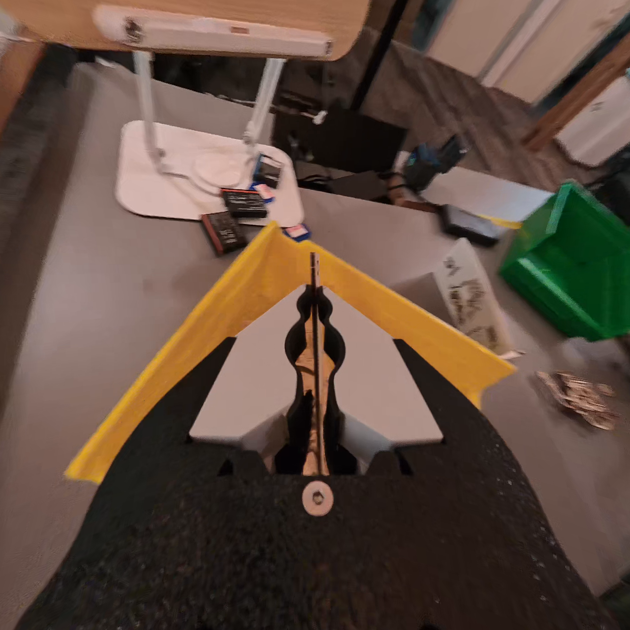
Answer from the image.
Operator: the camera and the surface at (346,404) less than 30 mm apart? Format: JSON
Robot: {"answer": false}
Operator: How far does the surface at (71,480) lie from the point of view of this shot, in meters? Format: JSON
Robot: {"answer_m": 0.197}
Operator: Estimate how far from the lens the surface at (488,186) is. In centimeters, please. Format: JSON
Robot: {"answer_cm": 66.4}
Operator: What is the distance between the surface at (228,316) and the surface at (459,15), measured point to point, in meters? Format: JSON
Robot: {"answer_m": 4.567}
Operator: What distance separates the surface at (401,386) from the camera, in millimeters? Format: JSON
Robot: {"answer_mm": 78}
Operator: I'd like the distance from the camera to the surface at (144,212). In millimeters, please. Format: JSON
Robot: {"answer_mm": 304}
